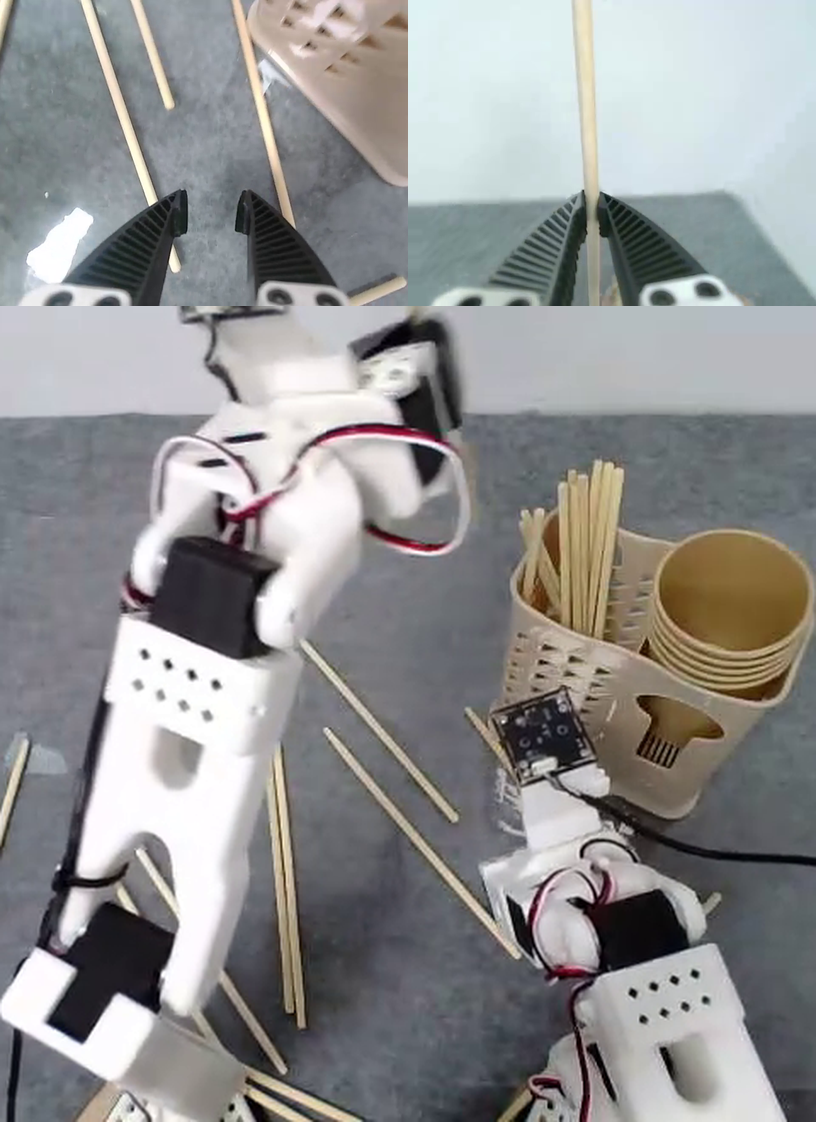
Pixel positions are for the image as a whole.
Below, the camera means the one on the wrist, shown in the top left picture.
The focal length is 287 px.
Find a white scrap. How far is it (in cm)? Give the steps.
Location: (60, 246)
Edge pixels: (35, 276), (92, 217)
Size in the image = sqrt((92 - 35)^2 + (276 - 217)^2) = 82 px
True size: about 4.7 cm
Distance from the camera = focal length * true size / size in the image = 287 * 4.7 / 82 = 16.5 cm
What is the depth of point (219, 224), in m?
0.172
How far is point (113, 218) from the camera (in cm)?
17.1
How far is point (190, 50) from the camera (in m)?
0.177
